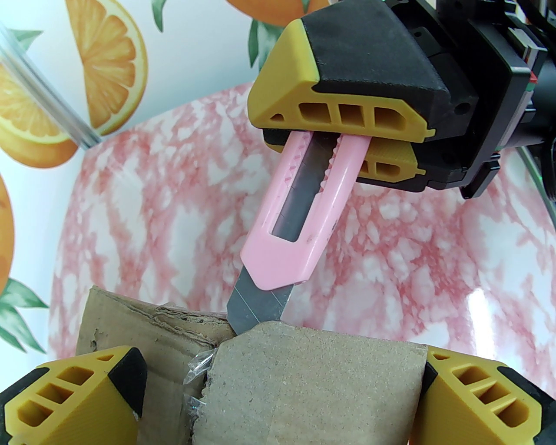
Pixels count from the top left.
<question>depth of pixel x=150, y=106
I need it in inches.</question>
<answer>19.6 inches, roughly.</answer>
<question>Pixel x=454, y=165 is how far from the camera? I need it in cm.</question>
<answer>9.0 centimetres, roughly.</answer>
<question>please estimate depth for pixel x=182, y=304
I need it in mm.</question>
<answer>288 millimetres or so.</answer>
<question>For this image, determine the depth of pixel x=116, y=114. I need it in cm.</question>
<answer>It's about 49.9 centimetres away.</answer>
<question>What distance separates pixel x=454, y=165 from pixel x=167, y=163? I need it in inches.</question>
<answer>Roughly 14.8 inches.</answer>
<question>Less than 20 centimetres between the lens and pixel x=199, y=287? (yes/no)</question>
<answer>No</answer>
